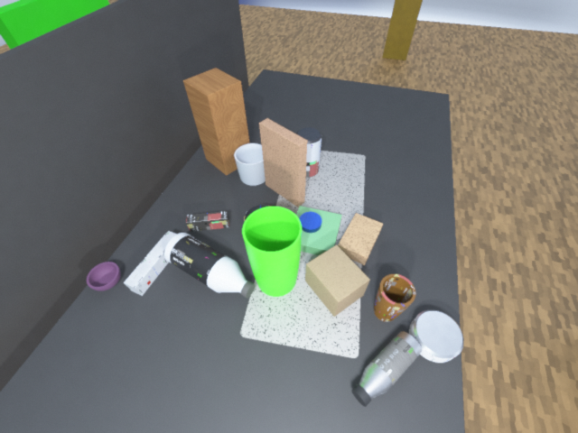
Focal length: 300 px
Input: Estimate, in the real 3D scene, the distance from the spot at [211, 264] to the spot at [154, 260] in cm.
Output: 14.1cm.
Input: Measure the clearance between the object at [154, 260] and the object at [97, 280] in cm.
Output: 3.1cm.
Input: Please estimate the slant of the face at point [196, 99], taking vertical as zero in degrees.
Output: 0 deg.
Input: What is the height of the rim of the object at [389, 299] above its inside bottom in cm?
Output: 9.0cm.
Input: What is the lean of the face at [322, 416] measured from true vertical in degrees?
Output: 90 deg.
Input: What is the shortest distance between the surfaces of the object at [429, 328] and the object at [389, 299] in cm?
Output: 2.5cm.
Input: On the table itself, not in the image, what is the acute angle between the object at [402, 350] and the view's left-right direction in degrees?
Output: 39 deg.
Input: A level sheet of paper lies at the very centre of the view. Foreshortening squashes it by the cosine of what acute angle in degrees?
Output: 39 deg.
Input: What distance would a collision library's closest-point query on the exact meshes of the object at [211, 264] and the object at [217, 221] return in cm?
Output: 4.1cm.
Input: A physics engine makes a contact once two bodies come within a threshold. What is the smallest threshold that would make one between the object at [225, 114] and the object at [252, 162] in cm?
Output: 1.2cm.
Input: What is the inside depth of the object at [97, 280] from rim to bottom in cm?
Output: 2.3cm.
